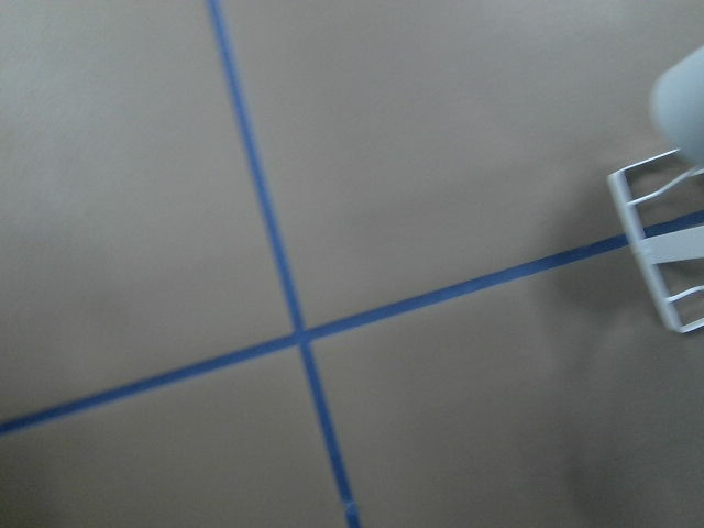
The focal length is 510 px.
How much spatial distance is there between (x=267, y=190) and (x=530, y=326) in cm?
23.8

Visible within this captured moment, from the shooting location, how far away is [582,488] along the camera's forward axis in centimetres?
39.6

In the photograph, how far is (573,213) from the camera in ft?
1.344

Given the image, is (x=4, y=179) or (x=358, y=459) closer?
(x=358, y=459)

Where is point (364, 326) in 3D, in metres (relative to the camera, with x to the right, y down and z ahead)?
(0.010, 0.047, 0.410)

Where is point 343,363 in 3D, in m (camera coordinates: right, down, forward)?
(-0.007, 0.077, 0.409)

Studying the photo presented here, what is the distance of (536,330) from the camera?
15.95 inches

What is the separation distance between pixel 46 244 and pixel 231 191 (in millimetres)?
161

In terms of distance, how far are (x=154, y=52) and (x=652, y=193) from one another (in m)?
0.426

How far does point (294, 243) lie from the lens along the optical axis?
16.42 inches

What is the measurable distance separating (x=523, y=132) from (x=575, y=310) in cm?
14.9

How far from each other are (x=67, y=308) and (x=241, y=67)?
9.70 inches

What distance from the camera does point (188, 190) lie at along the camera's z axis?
1.390 ft

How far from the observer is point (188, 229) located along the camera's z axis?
1.383ft

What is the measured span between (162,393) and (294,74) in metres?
0.283

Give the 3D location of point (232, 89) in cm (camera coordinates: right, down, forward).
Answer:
(-10.0, -14.8, 42.8)

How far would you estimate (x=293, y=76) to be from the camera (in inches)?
16.80

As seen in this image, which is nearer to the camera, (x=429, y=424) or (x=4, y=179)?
(x=429, y=424)

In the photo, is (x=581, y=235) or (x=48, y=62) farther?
(x=48, y=62)

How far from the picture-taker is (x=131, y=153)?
0.429 metres

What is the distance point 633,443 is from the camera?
396 mm
